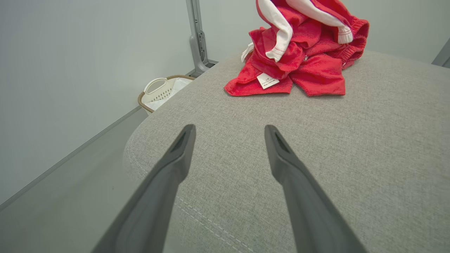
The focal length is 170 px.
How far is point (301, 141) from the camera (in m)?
0.20
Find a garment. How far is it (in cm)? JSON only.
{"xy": [302, 52], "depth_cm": 24.7}
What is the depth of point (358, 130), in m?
0.20
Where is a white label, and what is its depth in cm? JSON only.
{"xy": [267, 80], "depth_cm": 25.7}
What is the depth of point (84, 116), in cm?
54.0
